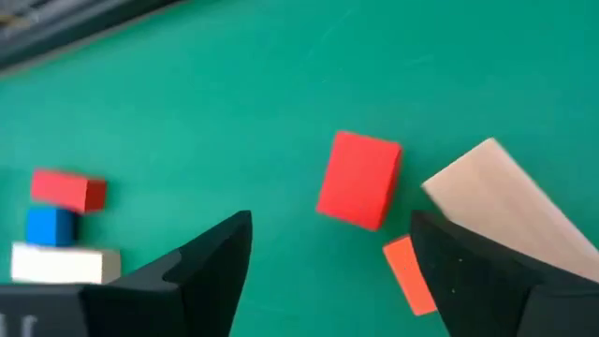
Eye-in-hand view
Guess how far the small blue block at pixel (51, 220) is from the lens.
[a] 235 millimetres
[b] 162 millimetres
a

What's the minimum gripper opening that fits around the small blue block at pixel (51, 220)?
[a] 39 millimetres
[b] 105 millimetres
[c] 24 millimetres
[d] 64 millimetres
a

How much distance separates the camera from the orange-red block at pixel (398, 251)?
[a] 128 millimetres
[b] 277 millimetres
a

